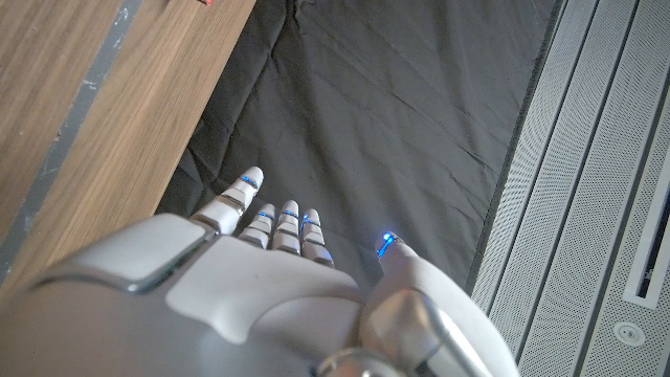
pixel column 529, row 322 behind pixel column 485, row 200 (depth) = 415mm
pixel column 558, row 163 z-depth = 1236mm
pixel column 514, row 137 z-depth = 763mm
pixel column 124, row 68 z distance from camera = 219mm
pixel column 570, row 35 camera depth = 1370mm
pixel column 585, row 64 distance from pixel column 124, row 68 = 1993mm
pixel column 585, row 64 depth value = 1276mm
